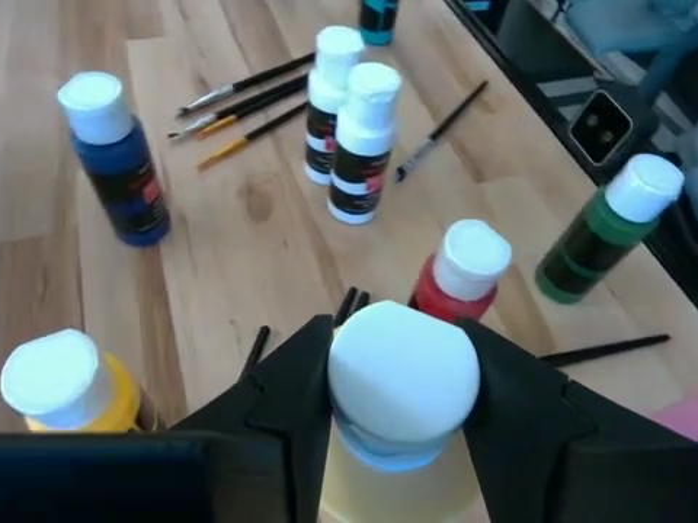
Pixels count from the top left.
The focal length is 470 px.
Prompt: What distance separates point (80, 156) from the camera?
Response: 0.23 meters, roughly.

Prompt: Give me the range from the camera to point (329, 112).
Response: 0.28 meters or so.

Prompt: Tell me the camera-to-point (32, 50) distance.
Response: Maybe 0.38 meters.

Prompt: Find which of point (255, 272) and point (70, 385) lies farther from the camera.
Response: The farther one is point (255, 272).

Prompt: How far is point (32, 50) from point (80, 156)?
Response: The distance is about 0.23 meters.

